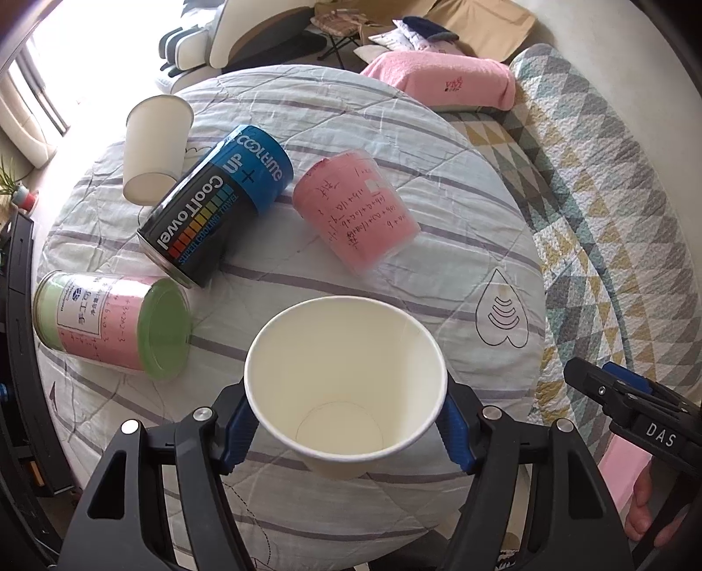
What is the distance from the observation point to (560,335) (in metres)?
0.575

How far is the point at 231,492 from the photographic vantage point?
0.143 m

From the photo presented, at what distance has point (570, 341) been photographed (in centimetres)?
58.1

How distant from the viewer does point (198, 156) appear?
211mm

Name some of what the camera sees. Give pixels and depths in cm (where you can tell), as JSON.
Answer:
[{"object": "round quilted table", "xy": [483, 246], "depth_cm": 22.0}, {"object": "green-lidded jar", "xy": [114, 325], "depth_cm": 10.8}, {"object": "white paper cup", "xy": [345, 378]}, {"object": "pink cup", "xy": [356, 215], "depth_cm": 15.3}]

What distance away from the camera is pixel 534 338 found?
20.3 cm

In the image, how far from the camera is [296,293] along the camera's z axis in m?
0.190

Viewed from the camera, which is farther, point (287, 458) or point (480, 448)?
point (287, 458)

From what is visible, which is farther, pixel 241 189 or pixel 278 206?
pixel 278 206

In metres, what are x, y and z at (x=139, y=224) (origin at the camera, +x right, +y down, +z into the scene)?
(-0.185, -0.058, 0.187)

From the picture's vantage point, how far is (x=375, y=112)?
25.0 centimetres

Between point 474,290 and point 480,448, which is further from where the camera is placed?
point 474,290

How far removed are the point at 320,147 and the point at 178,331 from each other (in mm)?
199

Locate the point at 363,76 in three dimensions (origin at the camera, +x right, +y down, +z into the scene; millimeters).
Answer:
(25, -279, 275)

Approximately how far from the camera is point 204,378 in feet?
0.543

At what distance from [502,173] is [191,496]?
3.219 ft

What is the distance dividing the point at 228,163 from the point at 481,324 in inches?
8.68

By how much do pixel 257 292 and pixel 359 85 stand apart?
275 millimetres
